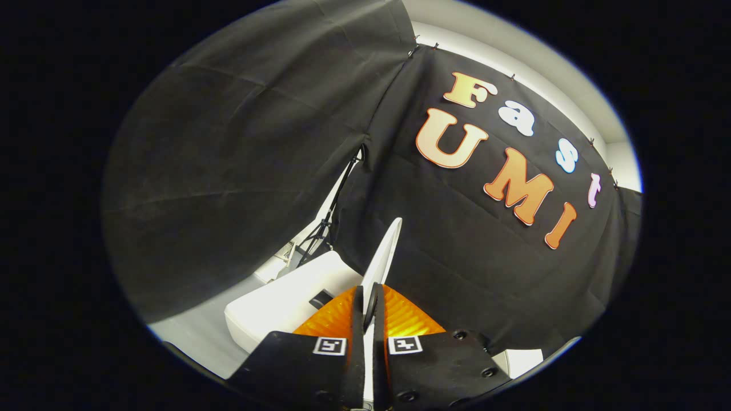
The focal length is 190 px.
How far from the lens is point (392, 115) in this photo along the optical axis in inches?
36.91

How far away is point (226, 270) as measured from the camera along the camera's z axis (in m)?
0.586

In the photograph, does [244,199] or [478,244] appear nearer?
[244,199]

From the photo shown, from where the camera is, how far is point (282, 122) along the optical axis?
1.622ft

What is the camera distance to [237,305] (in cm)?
19.5

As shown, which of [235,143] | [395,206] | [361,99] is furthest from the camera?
[395,206]

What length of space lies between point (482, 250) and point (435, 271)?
30.8 cm

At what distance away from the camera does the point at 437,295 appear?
1007 mm

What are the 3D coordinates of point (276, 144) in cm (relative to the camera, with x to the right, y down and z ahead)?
(-32.3, -26.7, 53.6)

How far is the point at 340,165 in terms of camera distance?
954 millimetres

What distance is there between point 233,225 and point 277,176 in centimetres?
27.4

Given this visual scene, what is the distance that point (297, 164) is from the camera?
27.37 inches

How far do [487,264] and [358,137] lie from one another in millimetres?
1075

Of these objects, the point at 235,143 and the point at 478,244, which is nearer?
the point at 235,143

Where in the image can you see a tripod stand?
[320,234]

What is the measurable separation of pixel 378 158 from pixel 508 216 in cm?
81.6

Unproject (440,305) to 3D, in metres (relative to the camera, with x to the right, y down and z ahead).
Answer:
(0.439, 0.678, 1.004)

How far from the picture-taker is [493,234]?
82.6 centimetres

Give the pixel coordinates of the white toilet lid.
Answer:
[384,257]
